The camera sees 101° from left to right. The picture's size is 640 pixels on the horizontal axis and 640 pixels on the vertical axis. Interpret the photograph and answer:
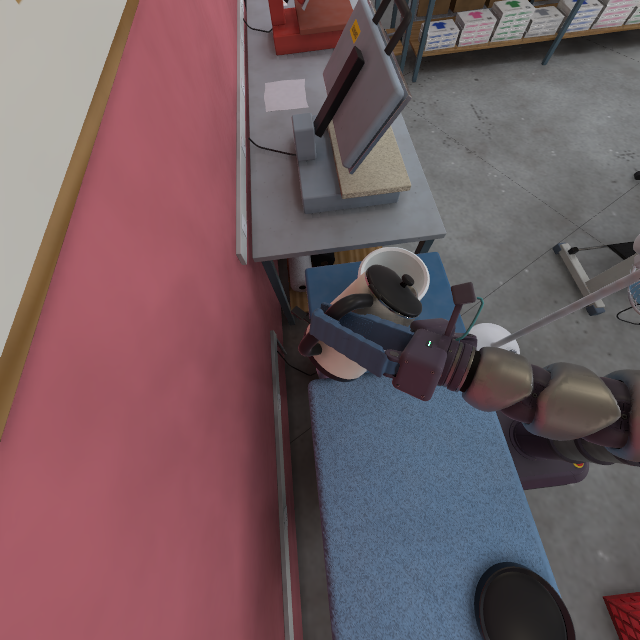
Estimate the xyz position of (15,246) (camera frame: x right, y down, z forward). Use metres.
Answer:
(-0.253, -0.061, 0.216)

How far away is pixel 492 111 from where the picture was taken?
2469 mm

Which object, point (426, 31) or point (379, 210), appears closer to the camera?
point (379, 210)

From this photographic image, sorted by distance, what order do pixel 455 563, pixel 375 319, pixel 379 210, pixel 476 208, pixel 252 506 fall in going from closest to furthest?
pixel 375 319
pixel 455 563
pixel 252 506
pixel 379 210
pixel 476 208

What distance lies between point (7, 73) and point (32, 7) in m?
0.100

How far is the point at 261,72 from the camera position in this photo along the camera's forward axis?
58.33 inches

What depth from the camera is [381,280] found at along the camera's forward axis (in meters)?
0.427

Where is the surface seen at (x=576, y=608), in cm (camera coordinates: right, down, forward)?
(115.8, 130.2, 117.4)

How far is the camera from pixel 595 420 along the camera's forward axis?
24.8 cm

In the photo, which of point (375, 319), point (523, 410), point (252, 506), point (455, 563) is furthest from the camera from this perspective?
point (252, 506)

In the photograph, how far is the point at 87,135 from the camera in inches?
12.03

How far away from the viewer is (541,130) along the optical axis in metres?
2.340

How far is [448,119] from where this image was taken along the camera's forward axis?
2458mm

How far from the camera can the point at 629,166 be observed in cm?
213.1

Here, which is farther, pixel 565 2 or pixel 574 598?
pixel 565 2

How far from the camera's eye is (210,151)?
77.7cm

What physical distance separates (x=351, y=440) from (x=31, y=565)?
22.65 inches

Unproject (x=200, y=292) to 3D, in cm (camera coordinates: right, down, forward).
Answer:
(-27.1, -6.2, 59.0)

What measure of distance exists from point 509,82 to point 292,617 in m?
4.358

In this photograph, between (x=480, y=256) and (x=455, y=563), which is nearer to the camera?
(x=455, y=563)

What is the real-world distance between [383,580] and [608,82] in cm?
441.2

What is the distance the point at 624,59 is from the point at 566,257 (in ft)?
9.223

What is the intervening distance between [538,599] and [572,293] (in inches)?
74.23
